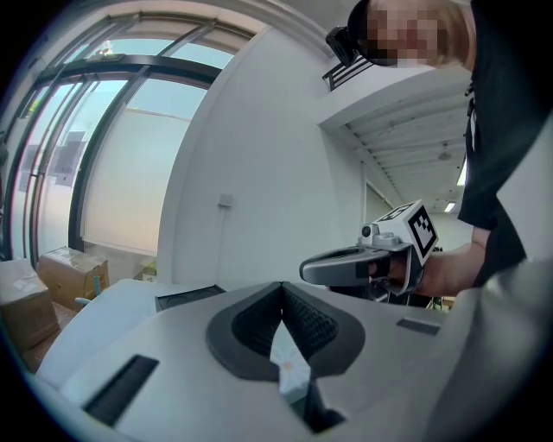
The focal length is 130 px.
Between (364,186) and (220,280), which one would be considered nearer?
(220,280)

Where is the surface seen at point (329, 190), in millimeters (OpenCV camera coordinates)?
(579, -328, 1388)

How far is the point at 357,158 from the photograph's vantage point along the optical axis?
1822mm

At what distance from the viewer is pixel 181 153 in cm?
66.8

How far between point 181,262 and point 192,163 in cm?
63.9

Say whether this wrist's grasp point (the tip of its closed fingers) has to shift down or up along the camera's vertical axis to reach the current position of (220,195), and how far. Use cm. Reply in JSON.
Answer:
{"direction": "up", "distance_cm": 21.4}

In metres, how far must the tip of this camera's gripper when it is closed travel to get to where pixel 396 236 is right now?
0.145

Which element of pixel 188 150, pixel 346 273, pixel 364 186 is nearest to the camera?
pixel 346 273

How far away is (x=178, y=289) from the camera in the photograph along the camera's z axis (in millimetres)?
513

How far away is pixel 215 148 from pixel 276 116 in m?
0.682

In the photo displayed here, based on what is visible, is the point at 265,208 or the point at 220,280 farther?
the point at 265,208

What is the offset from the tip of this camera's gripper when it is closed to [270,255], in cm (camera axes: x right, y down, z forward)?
(-6.4, 22.8, 89.7)

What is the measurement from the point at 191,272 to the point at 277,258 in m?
0.642

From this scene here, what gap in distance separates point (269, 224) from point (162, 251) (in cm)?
75.0

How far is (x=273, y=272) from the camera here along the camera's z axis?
1.017 meters

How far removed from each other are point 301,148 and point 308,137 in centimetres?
18.4

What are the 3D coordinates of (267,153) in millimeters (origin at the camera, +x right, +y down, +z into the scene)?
(-86, -542, 994)

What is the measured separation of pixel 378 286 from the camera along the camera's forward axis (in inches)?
5.67

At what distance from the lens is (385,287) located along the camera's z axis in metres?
0.133

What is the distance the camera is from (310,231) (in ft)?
4.041

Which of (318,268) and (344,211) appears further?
(344,211)

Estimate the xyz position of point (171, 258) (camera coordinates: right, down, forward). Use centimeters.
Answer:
(-64.8, 23.8, 64.9)

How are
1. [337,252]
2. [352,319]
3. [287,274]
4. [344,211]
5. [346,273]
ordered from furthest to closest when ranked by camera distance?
[344,211] > [287,274] > [337,252] > [346,273] > [352,319]

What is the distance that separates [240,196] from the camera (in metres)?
0.891

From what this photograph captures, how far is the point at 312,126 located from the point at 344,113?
0.405m

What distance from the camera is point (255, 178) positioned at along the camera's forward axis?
3.101 feet

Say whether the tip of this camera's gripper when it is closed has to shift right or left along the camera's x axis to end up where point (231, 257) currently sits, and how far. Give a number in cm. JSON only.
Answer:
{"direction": "left", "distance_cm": 33.1}
